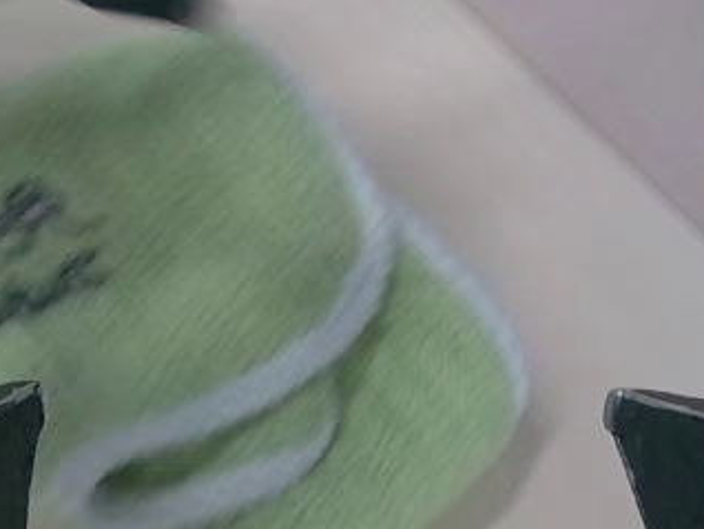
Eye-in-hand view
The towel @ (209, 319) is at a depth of 23 centimeters.
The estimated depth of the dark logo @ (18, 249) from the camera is 24 centimeters.
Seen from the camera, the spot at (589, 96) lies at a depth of 35 centimeters.
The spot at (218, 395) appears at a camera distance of 22 centimeters.
